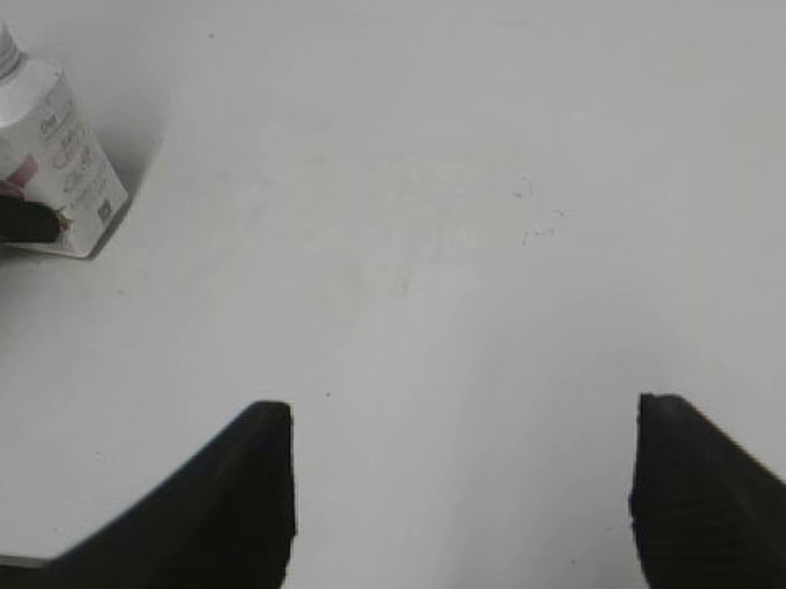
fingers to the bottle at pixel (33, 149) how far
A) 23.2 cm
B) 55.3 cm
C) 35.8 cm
C)
